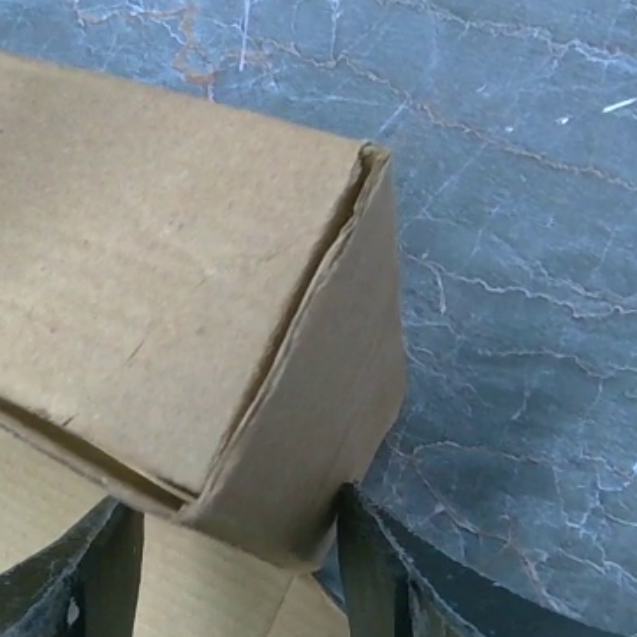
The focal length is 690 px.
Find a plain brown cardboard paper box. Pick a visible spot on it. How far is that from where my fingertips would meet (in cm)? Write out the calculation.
Where the fingertips would meet: at (238, 506), depth ~ 14.9 cm
Plain brown cardboard paper box: at (143, 270), depth ~ 9.1 cm
Ahead = object depth - fingertip depth = 9.1 - 14.9 = -5.8 cm
Right of the fingertips ~ -1.2 cm
Down from the fingertips ~ -3.8 cm
Total distance = sqrt(ahead**2 + right**2 + down**2) = sqrt((-5.8)**2 + (-1.2)**2 + (-3.8)**2) = 7.0 cm
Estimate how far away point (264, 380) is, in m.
0.09
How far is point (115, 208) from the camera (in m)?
0.09
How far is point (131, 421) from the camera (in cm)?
8.6
